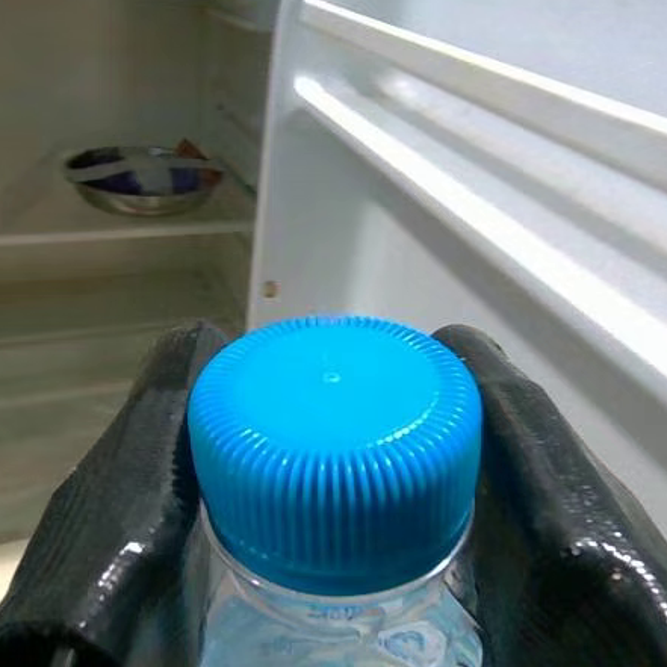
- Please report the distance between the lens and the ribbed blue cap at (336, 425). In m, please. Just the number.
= 0.06
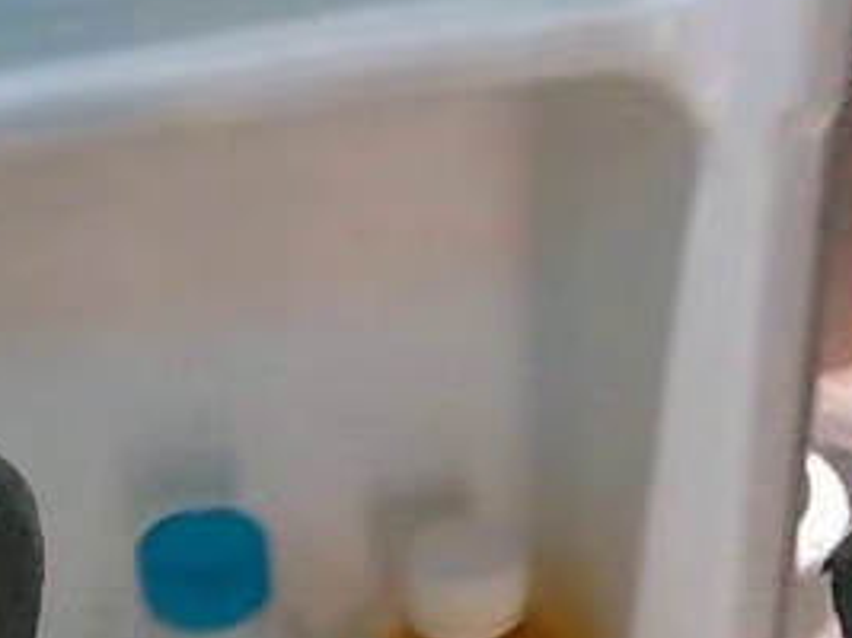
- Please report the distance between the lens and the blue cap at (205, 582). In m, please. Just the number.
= 0.29
